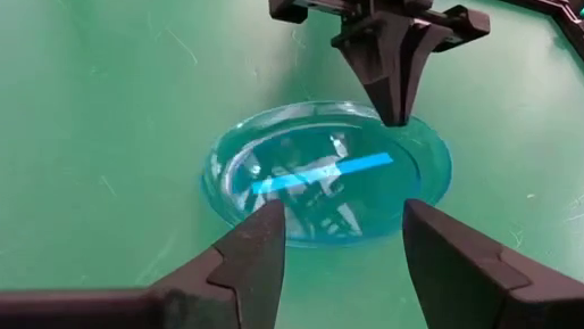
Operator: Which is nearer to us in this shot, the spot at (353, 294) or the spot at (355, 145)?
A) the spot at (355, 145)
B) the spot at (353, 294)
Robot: B
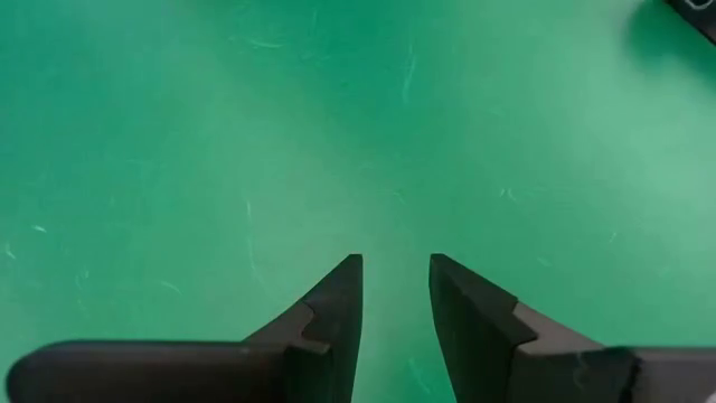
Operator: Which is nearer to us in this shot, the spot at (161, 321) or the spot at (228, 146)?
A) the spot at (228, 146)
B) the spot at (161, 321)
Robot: B
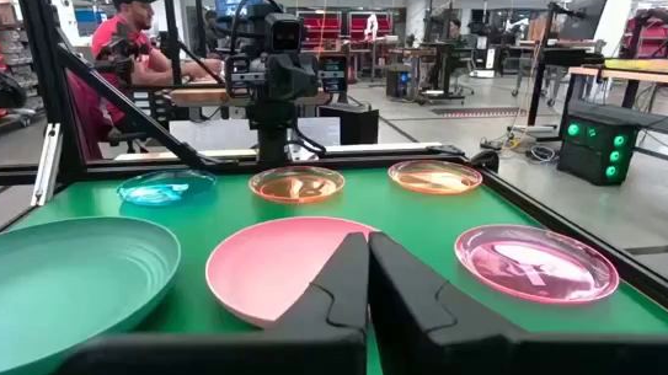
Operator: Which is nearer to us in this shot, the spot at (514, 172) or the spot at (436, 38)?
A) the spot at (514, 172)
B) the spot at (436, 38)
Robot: A
